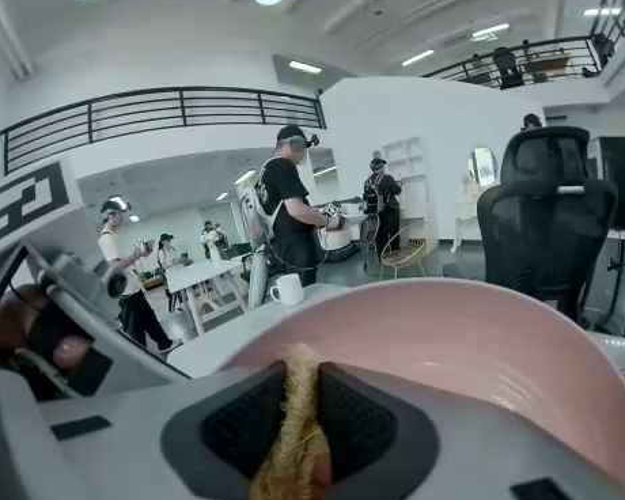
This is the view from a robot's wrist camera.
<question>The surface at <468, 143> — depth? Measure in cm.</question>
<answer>~238.6 centimeters.</answer>
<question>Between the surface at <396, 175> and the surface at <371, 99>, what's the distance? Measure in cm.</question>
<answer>~145.3 centimeters.</answer>
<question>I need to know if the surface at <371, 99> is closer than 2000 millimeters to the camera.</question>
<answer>Nope.</answer>
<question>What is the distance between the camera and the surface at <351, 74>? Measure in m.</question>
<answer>~4.424 meters.</answer>
